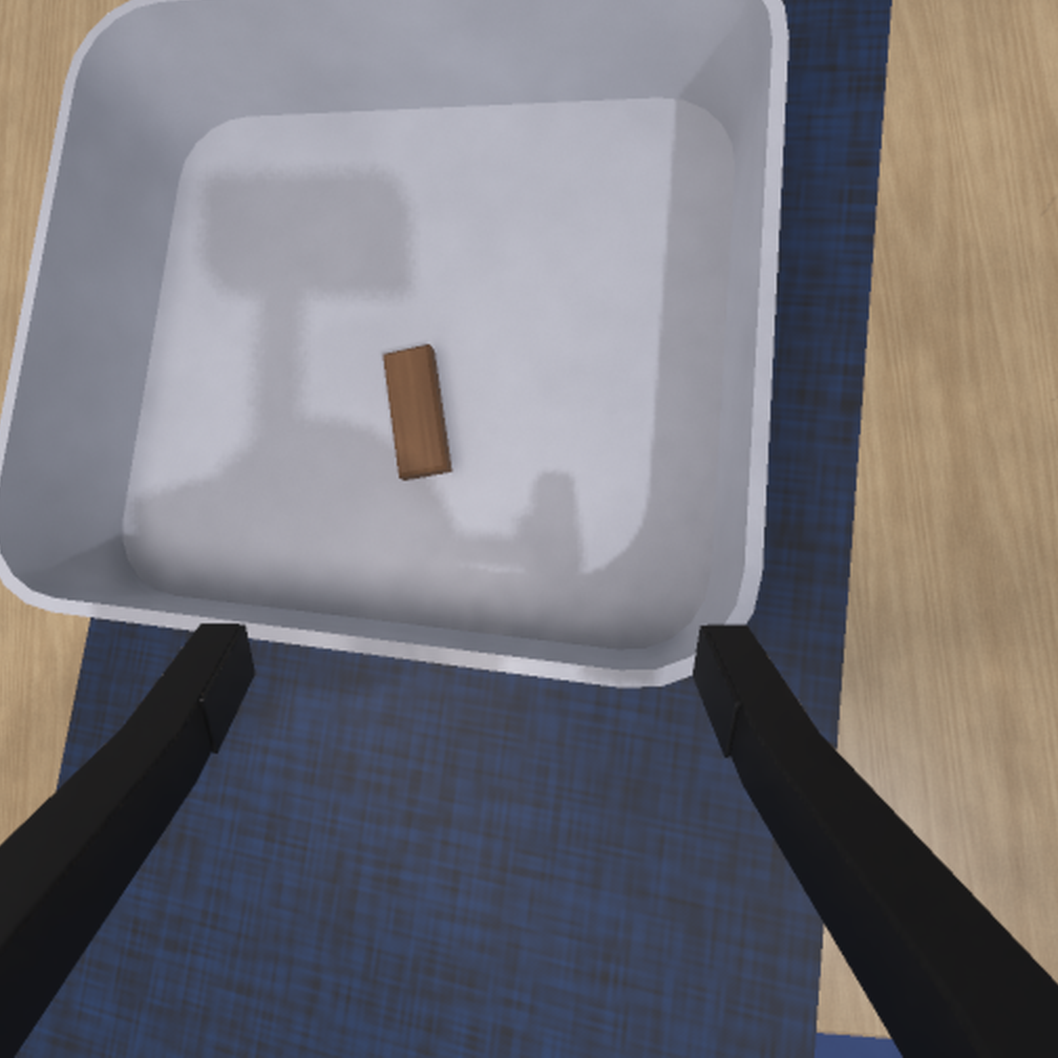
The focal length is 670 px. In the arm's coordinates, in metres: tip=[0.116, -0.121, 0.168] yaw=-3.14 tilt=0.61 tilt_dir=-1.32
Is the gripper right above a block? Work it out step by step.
Block: pixel (416, 412)
Where the gripper would land if lowered straight down: (533, 621)
Offset right in the image ≈ -0.043 m
Offset up in the image ≈ 0.078 m
Image right, in the arm's axes = (cos(yaw), sin(yaw)) = (cos(-3.14), sin(-3.14)) = (-1.000, -0.002)
Image up, in the arm's axes = (-sin(yaw), cos(yaw)) = (0.002, -1.000)
Move = offset right · image right + offset up · image up = -0.043 · (-1.000, -0.002) + 0.078 · (0.002, -1.000) = (0.043, -0.078) m
Target = tip + move = (0.116, -0.121) + (0.043, -0.078) = (0.159, -0.199) m
Distance to move = √(0.043² + (-0.078)²) = 0.089 m
Lined up (within 0.02 m)? 0.089 ≥ 0.02, so no
